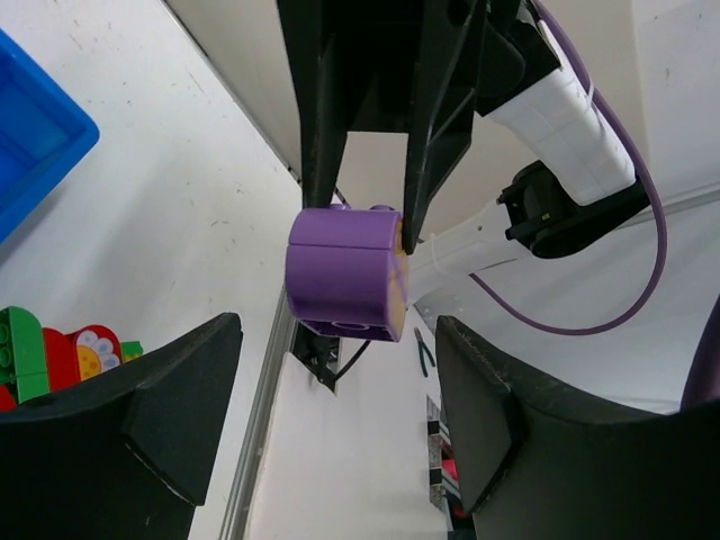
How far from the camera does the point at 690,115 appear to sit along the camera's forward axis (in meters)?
0.75

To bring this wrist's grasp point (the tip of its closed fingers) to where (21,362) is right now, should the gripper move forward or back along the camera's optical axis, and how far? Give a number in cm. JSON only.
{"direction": "forward", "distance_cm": 14.0}

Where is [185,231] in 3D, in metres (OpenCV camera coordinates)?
(-0.189, -0.049, 0.502)

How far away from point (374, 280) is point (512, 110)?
9.40 inches

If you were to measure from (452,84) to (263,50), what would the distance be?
2.080 feet

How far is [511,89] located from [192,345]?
24.5 centimetres

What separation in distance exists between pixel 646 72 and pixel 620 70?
0.05 m

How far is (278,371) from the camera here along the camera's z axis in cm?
57.9

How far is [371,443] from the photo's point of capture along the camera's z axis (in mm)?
739

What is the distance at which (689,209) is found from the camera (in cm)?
93.4

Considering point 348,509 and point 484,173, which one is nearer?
point 348,509

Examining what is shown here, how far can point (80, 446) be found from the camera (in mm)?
64

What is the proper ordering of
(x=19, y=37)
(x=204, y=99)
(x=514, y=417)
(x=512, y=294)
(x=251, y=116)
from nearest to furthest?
(x=514, y=417) < (x=19, y=37) < (x=204, y=99) < (x=251, y=116) < (x=512, y=294)

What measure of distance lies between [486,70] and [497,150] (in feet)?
1.95

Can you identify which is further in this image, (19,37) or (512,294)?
(512,294)

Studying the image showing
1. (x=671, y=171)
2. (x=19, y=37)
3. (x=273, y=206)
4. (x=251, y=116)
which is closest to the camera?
(x=19, y=37)

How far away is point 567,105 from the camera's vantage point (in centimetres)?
31.1

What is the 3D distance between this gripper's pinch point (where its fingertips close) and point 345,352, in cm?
61.6

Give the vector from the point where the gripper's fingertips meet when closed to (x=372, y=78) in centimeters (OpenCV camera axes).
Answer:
(1.5, -10.2, 4.2)

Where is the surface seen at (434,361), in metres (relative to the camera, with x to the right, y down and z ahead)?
(0.215, 0.226, 1.143)

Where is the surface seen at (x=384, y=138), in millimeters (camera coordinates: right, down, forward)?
(60, -250, 816)

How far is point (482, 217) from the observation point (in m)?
0.51

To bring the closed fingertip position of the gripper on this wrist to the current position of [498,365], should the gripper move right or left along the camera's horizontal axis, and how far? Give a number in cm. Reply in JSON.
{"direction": "right", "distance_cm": 3.8}

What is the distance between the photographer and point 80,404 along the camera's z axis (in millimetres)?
73

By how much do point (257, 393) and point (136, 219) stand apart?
0.785 feet

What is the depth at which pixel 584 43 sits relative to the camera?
0.67 metres

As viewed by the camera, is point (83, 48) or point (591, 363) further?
point (591, 363)
